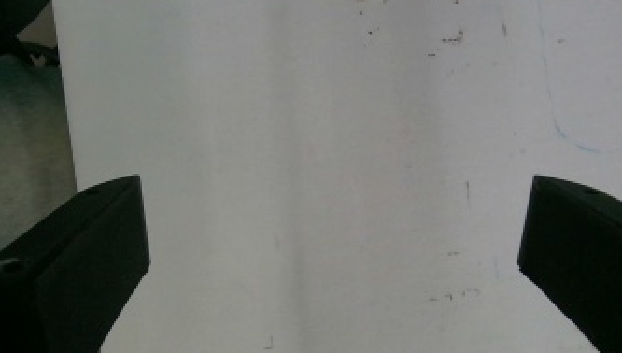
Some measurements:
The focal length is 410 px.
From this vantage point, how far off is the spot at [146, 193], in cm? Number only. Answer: 24.2
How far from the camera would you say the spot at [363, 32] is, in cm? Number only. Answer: 25.3
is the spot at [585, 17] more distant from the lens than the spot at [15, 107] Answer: No.
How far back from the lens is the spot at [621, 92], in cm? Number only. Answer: 27.2
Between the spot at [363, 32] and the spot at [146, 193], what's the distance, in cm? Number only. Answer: 16.6
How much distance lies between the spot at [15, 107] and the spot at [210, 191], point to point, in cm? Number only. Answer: 22.4
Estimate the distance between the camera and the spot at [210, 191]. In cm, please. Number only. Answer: 24.6
